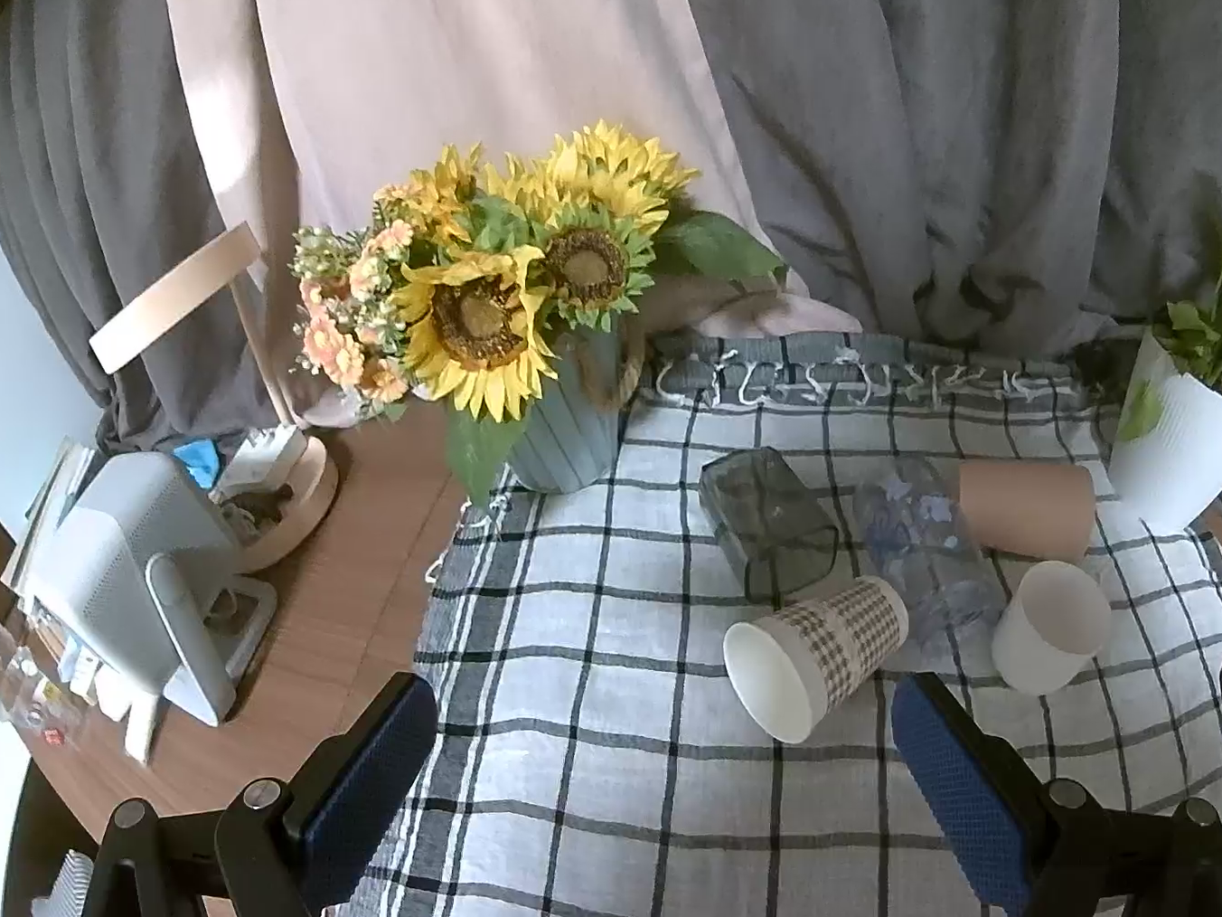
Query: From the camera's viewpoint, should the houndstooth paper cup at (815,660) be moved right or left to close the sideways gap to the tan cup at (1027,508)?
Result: right
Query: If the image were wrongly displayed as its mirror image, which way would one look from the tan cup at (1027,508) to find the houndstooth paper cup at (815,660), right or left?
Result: right
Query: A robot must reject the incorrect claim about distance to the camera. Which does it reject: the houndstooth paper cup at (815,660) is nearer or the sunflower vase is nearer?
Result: the sunflower vase is nearer
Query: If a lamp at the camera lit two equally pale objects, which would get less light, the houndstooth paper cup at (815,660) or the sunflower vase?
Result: the sunflower vase
